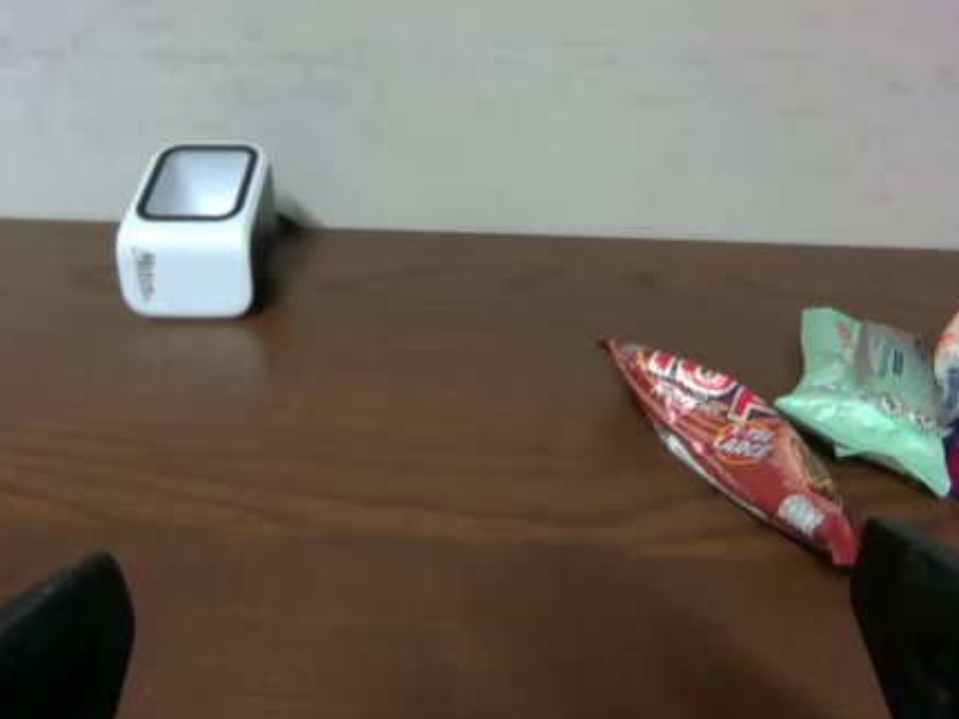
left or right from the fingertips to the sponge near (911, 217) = Not in view
